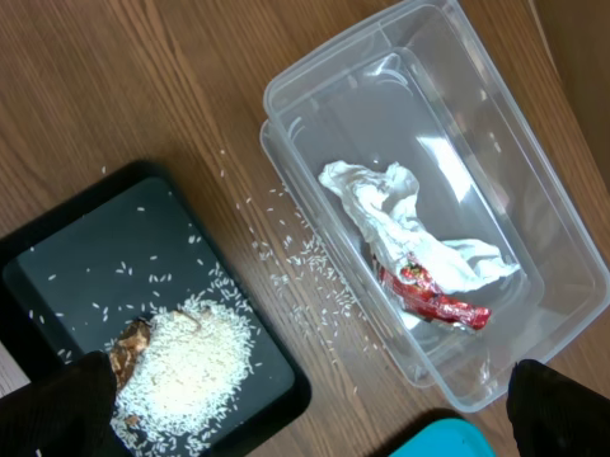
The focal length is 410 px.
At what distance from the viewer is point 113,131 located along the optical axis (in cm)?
39.0

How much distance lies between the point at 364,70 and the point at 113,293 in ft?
1.08

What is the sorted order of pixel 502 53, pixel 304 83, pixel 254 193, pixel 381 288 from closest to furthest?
pixel 304 83 → pixel 381 288 → pixel 254 193 → pixel 502 53

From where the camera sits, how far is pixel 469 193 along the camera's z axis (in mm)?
447

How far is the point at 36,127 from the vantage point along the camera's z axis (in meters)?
0.38

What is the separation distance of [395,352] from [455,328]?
0.229 ft

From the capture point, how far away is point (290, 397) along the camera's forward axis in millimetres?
414

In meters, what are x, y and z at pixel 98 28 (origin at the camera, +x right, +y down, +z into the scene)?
(-0.193, -0.187, 0.388)

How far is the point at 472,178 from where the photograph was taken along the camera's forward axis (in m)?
0.45

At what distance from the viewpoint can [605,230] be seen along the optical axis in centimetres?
48.0

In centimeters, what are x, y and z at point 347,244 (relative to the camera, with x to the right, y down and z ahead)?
(3.7, 1.4, 35.3)

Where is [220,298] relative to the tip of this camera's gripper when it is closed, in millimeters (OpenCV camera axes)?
(-83, 34, 306)

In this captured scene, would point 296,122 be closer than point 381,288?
No

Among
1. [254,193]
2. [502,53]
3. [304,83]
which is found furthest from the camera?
[502,53]

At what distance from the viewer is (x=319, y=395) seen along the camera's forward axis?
41.9 cm

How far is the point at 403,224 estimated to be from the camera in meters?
0.39

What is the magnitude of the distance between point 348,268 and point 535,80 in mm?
309

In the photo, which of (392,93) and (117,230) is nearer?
(117,230)

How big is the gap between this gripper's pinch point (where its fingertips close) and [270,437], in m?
0.35

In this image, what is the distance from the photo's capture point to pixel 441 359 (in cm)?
42.9

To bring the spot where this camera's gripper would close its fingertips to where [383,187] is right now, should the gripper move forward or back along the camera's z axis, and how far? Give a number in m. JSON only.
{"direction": "forward", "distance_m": 0.290}

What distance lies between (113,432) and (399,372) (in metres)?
0.29

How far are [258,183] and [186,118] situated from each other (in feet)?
0.30

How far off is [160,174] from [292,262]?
0.15 m

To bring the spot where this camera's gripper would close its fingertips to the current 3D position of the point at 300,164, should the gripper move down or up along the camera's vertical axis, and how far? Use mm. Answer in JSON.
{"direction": "up", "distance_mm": 84}

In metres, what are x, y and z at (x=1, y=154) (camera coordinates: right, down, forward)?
(-0.272, -0.067, 0.374)
